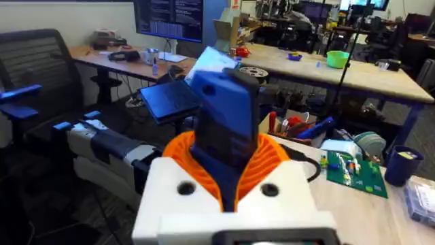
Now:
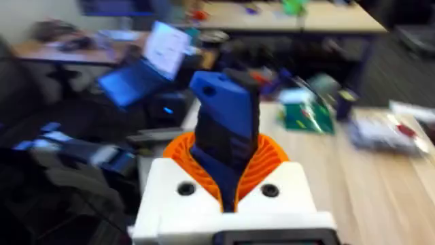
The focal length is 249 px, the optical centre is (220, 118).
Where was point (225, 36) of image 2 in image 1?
[264, 73]
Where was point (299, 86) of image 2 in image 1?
[344, 139]
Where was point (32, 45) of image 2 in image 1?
[85, 50]
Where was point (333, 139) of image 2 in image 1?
[385, 201]
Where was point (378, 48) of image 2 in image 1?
[419, 119]
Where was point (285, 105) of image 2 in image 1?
[326, 150]
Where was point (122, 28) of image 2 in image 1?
[169, 50]
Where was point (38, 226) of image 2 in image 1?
[38, 224]
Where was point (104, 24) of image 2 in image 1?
[152, 45]
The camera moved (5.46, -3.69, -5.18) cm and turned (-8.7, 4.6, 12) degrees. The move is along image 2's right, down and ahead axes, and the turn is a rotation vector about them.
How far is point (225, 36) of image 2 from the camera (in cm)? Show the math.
In image 1: (264, 73)
Lens distortion: small
Without the rotation = (264, 73) rotated by (8.7, -4.6, -12) degrees = (231, 27)
Disparity in y = 27 - 36 = -9 px, too small to triangulate
Estimated depth ~ 168.0 cm
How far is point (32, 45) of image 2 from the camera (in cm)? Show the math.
In image 1: (85, 50)
Lens distortion: small
Without the rotation = (85, 50) rotated by (8.7, -4.6, -12) degrees = (34, 38)
Disparity in y = 38 - 45 = -7 px, too small to triangulate
Estimated depth ~ 189.8 cm
